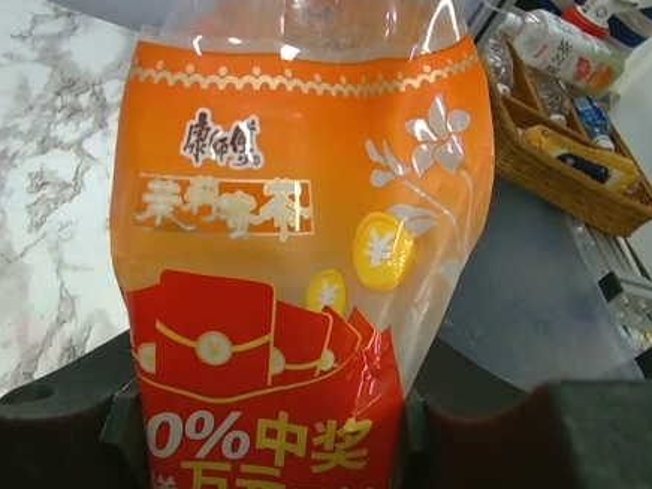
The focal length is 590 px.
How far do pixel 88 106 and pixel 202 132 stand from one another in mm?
552

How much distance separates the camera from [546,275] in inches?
28.26

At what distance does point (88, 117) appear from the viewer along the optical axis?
55.4 centimetres

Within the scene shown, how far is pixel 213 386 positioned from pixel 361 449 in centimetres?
2.0

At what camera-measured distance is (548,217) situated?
0.817m

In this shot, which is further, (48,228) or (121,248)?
(48,228)

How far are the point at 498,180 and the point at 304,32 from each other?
0.787 meters

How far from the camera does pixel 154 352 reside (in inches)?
2.91

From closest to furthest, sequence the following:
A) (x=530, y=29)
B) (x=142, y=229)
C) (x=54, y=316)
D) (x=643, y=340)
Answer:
(x=142, y=229)
(x=54, y=316)
(x=643, y=340)
(x=530, y=29)

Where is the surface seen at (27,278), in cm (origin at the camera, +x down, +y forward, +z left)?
(2.5, 42.2, 21.7)

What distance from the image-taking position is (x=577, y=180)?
794mm

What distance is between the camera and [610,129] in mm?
977

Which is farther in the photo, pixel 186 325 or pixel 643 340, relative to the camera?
pixel 643 340

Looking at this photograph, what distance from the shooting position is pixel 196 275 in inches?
2.80

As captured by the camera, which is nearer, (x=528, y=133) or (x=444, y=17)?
(x=444, y=17)

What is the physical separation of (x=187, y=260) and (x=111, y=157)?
0.504 metres

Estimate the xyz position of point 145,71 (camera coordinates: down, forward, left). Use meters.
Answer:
(-0.022, 0.072, 0.023)

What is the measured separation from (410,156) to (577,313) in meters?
0.683

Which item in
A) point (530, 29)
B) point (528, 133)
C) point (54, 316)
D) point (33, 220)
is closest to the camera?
point (54, 316)

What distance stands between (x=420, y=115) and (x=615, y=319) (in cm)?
73.5

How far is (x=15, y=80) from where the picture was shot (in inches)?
21.35

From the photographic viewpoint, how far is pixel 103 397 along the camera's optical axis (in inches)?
2.87

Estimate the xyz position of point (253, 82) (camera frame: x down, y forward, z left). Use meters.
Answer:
(-0.020, 0.072, 0.009)
